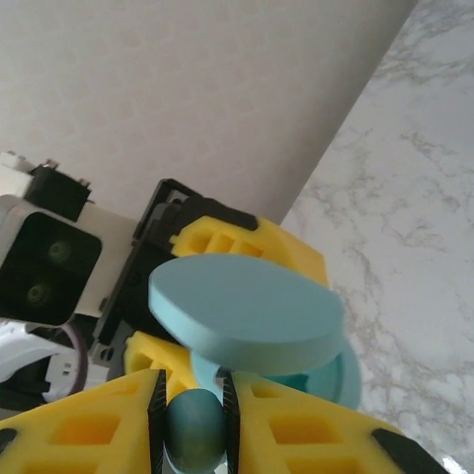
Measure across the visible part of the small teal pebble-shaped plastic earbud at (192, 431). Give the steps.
True size ≈ 1.3 cm
Edges: (166, 431), (225, 431)
Size in the image = 225 - 166 = 59 px
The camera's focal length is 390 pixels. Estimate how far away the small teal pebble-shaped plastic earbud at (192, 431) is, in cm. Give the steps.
Distance = focal length * true size / size in the image = 390 * 1.3 / 59 = 8.6 cm
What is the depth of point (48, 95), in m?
0.590
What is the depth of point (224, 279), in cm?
10.1
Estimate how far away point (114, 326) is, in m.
0.169
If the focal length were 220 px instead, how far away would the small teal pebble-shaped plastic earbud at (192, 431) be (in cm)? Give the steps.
Distance = focal length * true size / size in the image = 220 * 1.3 / 59 = 4.8 cm
